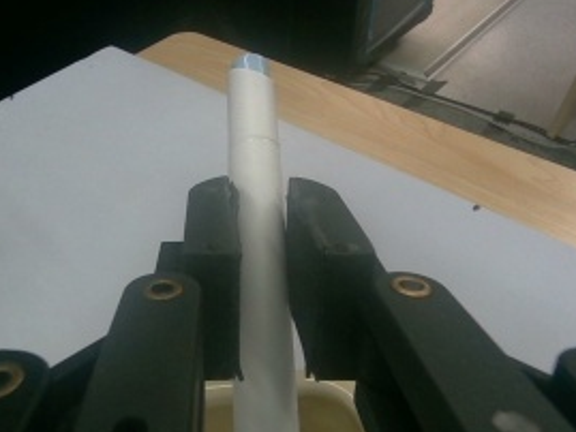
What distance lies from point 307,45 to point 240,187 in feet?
4.96

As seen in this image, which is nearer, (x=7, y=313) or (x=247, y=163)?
(x=247, y=163)

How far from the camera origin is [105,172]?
1.138 feet

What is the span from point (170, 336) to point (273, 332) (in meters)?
0.03

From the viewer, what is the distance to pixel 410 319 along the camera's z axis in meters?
0.07

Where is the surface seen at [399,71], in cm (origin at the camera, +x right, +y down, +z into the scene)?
(41.7, -55.0, 184.8)

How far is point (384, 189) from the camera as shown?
0.34m

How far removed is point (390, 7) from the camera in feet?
5.66

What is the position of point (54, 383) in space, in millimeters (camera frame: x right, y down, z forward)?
(-32, 23, 59)

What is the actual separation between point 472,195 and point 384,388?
0.31 m

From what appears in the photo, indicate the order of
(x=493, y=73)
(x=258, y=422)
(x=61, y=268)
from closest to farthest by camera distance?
(x=258, y=422)
(x=61, y=268)
(x=493, y=73)

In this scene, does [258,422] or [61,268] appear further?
[61,268]

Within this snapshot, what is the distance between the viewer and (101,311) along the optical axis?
26.2 cm

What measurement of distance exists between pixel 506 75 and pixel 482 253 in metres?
1.76

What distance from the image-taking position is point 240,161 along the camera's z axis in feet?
0.35

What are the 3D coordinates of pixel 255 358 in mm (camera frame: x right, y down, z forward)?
(-6, 26, 86)

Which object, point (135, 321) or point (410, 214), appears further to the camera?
point (410, 214)

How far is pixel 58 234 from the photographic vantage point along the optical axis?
303mm

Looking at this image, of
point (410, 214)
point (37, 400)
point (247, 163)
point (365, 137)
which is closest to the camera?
point (37, 400)

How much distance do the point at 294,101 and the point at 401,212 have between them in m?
0.18

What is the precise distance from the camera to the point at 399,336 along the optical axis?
6.7 cm

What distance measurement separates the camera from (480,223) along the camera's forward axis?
316 millimetres

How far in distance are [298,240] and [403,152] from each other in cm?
32.2
